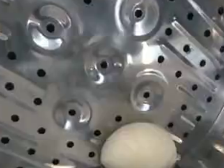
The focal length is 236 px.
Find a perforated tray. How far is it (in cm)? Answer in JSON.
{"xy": [64, 86], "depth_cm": 20.0}
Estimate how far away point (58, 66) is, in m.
0.193
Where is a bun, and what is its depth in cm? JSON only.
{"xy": [138, 156], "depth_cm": 19.5}
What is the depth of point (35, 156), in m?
0.218
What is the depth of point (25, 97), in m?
0.195
